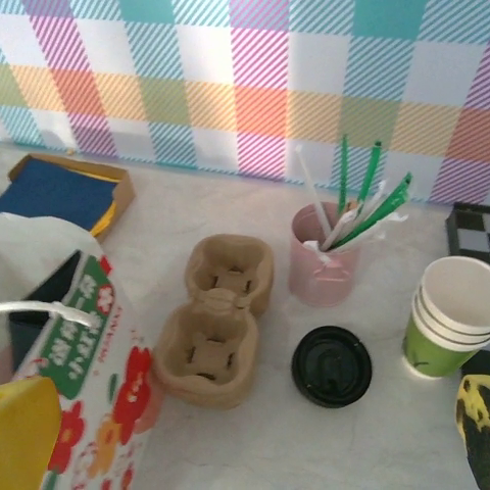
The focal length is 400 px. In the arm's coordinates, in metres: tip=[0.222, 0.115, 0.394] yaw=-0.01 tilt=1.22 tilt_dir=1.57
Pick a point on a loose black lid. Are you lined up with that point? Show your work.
Loose black lid: at (332, 365)
Where the gripper would land if lowered vertically: below the picture
Error right in the picture ~ 0.085 m
Error up in the picture ~ 0.187 m
Picture right, in the arm's axes = (cos(yaw), sin(yaw)) = (cos(-0.01), sin(-0.01)) = (1.000, -0.010)
Picture up, in the arm's axes = (-sin(yaw), cos(yaw)) = (0.010, 1.000)
Move = error right * picture right + error up * picture up = 0.085 * (1.000, -0.010) + 0.187 * (0.010, 1.000) = (0.087, 0.186) m
Goal = tip + move = (0.222, 0.115) + (0.087, 0.186) = (0.309, 0.301) m
Distance to move = sqrt(0.087**2 + 0.186**2) = 0.205 m
Lined up (within 0.02 m)? 0.205 >= 0.02, so no
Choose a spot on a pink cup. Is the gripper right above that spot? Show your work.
Pink cup: at (326, 265)
Where the gripper would land if lowered vertically: below the picture
Error right in the picture ~ 0.082 m
Error up in the picture ~ 0.281 m
Picture right, in the arm's axes = (cos(yaw), sin(yaw)) = (cos(-0.01), sin(-0.01)) = (1.000, -0.010)
Picture up, in the arm's axes = (-sin(yaw), cos(yaw)) = (0.010, 1.000)
Move = error right * picture right + error up * picture up = 0.082 * (1.000, -0.010) + 0.281 * (0.010, 1.000) = (0.085, 0.280) m
Goal = tip + move = (0.222, 0.115) + (0.085, 0.280) = (0.307, 0.395) m
Distance to move = sqrt(0.085**2 + 0.280**2) = 0.293 m
Lined up (within 0.02 m)? 0.293 >= 0.02, so no
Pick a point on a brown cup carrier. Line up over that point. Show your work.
Brown cup carrier: at (219, 322)
Where the gripper would land if lowered vertically: below the picture
Error right in the picture ~ -0.045 m
Error up in the picture ~ 0.220 m
Picture right, in the arm's axes = (cos(yaw), sin(yaw)) = (cos(-0.01), sin(-0.01)) = (1.000, -0.010)
Picture up, in the arm's axes = (-sin(yaw), cos(yaw)) = (0.010, 1.000)
Move = error right * picture right + error up * picture up = -0.045 * (1.000, -0.010) + 0.220 * (0.010, 1.000) = (-0.043, 0.220) m
Goal = tip + move = (0.222, 0.115) + (-0.043, 0.220) = (0.179, 0.335) m
Distance to move = sqrt((-0.043)**2 + 0.220**2) = 0.224 m
Already lined up (within 0.02 m)? 0.224 >= 0.02, so no
